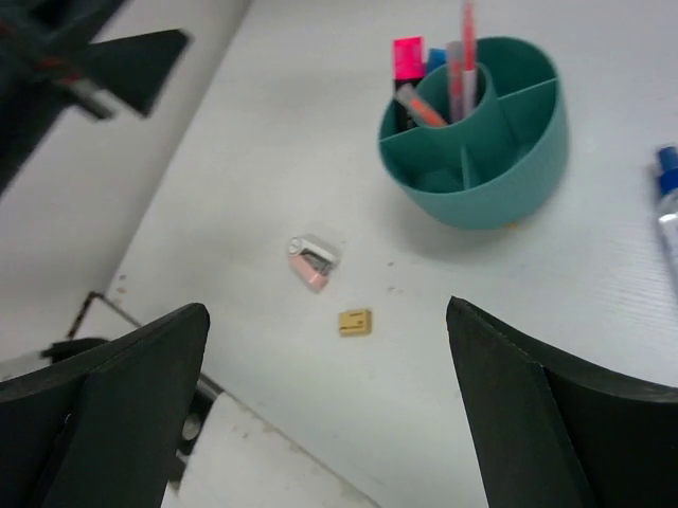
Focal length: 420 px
lateral correction for the blue cap at (x=436, y=55):
right
the teal organizer at (x=481, y=171) lateral side relative to the gripper:
right
the teal organizer at (x=481, y=171) depth along approach from the fingertips:
19.8 centimetres
